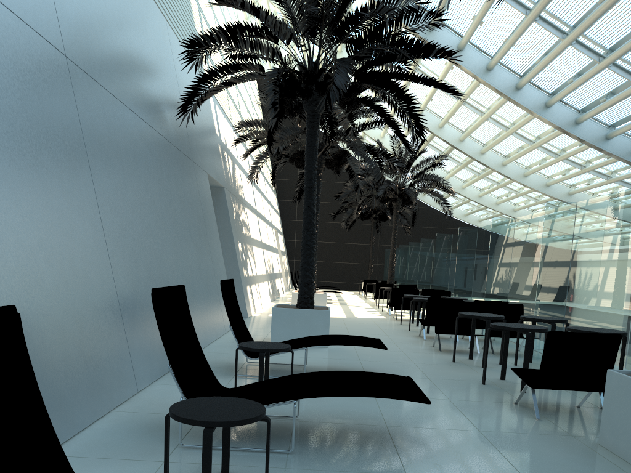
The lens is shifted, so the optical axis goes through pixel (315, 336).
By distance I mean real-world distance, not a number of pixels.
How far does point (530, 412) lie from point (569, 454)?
4.24ft

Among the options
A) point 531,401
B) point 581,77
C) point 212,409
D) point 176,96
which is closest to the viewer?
point 212,409

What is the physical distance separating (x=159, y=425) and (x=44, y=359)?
1.06m

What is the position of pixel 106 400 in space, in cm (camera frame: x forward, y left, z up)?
(470, 183, -56)

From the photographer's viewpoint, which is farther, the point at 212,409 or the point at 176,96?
the point at 176,96

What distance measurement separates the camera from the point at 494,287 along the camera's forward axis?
38.9 ft

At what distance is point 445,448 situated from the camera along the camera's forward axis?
4.22 metres

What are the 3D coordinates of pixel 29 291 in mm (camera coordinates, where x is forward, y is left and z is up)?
(3764, 2006, 314)

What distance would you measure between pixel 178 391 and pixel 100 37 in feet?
13.6

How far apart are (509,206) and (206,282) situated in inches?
858

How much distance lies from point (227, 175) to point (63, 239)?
10206mm

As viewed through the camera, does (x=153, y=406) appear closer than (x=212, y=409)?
No

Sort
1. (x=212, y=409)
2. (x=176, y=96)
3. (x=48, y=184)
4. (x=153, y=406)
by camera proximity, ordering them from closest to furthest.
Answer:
(x=212, y=409)
(x=48, y=184)
(x=153, y=406)
(x=176, y=96)

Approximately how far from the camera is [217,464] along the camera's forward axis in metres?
3.64

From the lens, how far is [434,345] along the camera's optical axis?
10.1m

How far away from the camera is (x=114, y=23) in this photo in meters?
6.69

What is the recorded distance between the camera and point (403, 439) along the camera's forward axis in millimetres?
4397

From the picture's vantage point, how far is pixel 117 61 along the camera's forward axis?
6559 mm

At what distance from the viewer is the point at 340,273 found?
34.1m

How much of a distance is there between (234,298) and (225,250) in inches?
260

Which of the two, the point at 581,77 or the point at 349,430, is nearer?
the point at 349,430

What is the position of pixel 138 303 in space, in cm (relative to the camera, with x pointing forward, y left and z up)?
(591, 194, 36)

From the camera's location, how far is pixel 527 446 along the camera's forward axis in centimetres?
437
